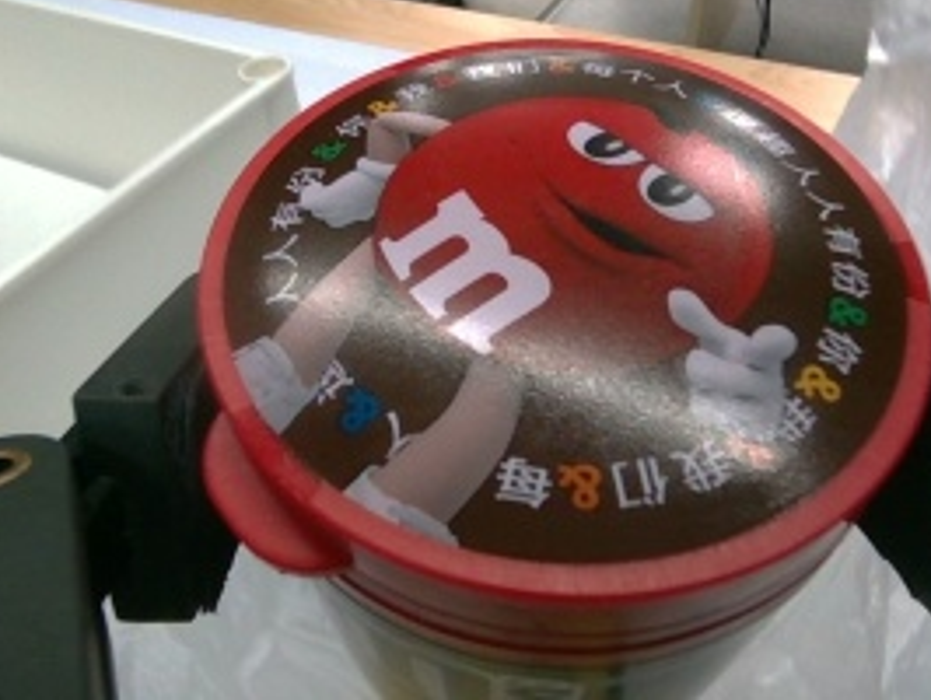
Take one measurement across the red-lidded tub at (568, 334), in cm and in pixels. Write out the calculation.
True size ≈ 6.6 cm
Opposite edges: (211, 369), (929, 369)
Size in pixels = 929 − 211 = 718 px
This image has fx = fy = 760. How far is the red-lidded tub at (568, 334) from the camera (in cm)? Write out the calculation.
Depth = focal length × true size ÷ size in pixels = 760 × 6.6 ÷ 718 = 7.0 cm
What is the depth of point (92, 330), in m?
0.225
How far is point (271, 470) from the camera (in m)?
0.063
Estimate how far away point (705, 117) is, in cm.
9.3
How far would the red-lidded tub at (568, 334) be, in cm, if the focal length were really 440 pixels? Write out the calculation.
Depth = focal length × true size ÷ size in pixels = 440 × 6.6 ÷ 718 = 4.0 cm
